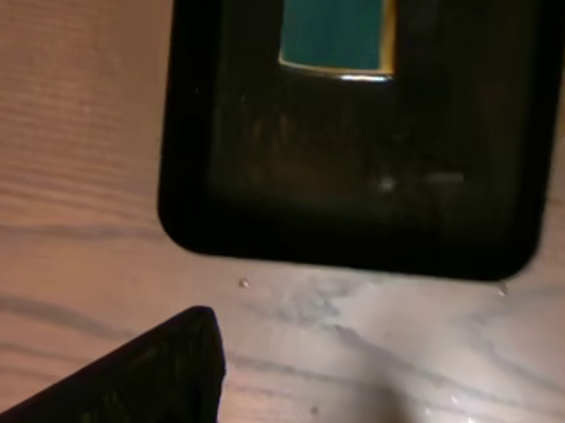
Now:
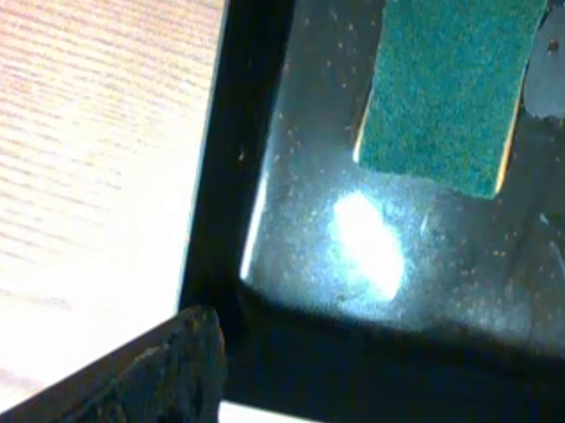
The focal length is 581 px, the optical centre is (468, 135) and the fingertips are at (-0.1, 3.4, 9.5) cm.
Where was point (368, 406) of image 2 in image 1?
[327, 258]
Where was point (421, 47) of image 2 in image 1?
out of view
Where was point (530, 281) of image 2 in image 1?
[428, 156]
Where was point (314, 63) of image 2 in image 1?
[245, 12]
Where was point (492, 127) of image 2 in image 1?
[372, 22]
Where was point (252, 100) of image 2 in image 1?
[204, 44]
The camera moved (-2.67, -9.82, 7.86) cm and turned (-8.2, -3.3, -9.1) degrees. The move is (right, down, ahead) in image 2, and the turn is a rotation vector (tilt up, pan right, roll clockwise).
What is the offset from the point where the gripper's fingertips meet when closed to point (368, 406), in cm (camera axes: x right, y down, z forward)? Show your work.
Match in image 1: (327, 258)
Lens distortion: small
Without the rotation = (327, 258) rotated by (8.2, 3.3, 9.1) degrees = (353, 152)
Parallax in y = 152 - 406 = -254 px
Pixels from centre = 152 - 135 = 17 px
Depth = (focal length × move down - pixels from centre × move ahead) / parallax = (581 × (-9.82) - 17 × 7.86) / (-254) = (-5705.42 - 133.62) / (-254) = -5839.04 / (-254) = 23.0 cm
Right of the camera = (x - centre x) × depth / focal length = (368 - 468) × 23.0 / 581 = -4.0 cm
Down from the camera = (y - centre y) × depth / focal length = (406 - 135) × 23.0 / 581 = 10.7 cm
Offset = (right, down, depth) - fingertips = (-4.0, 10.7, 23.0) - (-0.1, 3.4, 9.5) = (-3.9, 7.3, 13.5) cm
Is that point where the fingertips would close? no
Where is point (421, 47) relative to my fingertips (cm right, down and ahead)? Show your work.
Match in image 1: out of view, so can't triangulate
Depth by eye ≈ 19.0 cm
Right of the camera = (x - centre x) × depth / focal length = (421 - 468) × 19.0 / 581 = -1.5 cm
Down from the camera = (y - centre y) × depth / focal length = (47 - 135) × 19.0 / 581 = -2.9 cm
Offset = (right, down, depth) - fingertips = (-1.5, -2.9, 19.0) - (-0.1, 3.4, 9.5) = (-1.4, -6.3, 9.5) cm
Is that point where the fingertips would close? no
